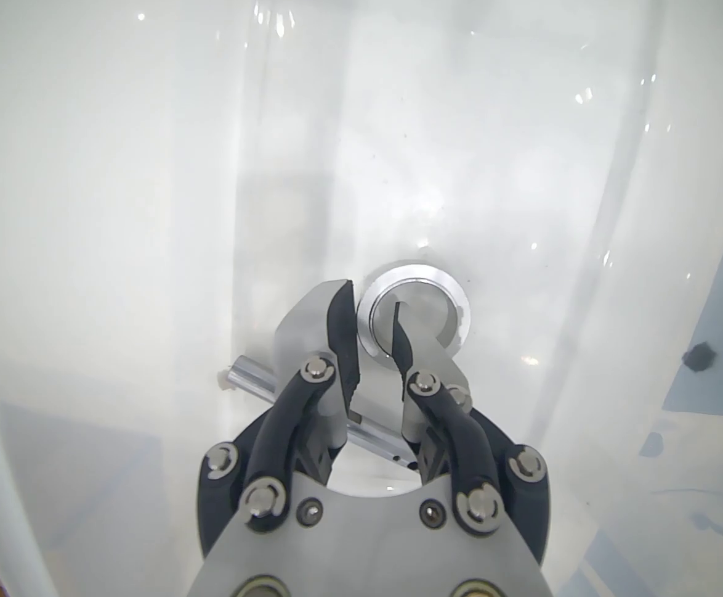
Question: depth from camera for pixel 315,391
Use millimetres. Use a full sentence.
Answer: In camera coordinates, pixel 315,391 has a depth of 85 millimetres.

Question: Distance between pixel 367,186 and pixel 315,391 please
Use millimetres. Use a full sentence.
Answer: As the crow flies, pixel 367,186 to pixel 315,391 is 88 millimetres.

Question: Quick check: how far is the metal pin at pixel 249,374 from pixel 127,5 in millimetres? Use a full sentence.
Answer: Pixel 127,5 lies at a distance from the metal pin at pixel 249,374 of about 162 millimetres.

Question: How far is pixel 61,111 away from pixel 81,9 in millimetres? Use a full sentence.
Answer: A string stretched from pixel 61,111 to pixel 81,9 would measure 42 millimetres.

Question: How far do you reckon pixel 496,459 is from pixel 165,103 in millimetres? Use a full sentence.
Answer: Going straight from pixel 496,459 to pixel 165,103 covers 173 millimetres.

